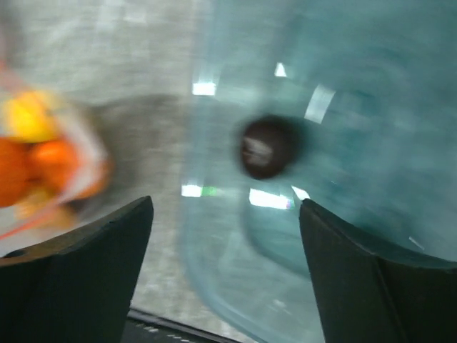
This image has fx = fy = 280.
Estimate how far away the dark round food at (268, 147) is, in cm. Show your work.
Physical size ~ 5.1 cm
Edge pixels: (240, 147), (297, 147)
Size in the image = 297 - 240 = 57 px
Distance from the camera = focal length * physical size / size in the image = 280 * 5.1 / 57 = 25.1 cm
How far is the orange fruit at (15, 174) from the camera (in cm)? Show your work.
Physical size ~ 6.7 cm
Edge pixels: (15, 141), (15, 203)
Size in the image = 203 - 141 = 62 px
Distance from the camera = focal length * physical size / size in the image = 280 * 6.7 / 62 = 30.3 cm
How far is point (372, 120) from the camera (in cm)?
25.5
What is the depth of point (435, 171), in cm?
24.2
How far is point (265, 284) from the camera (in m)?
0.34
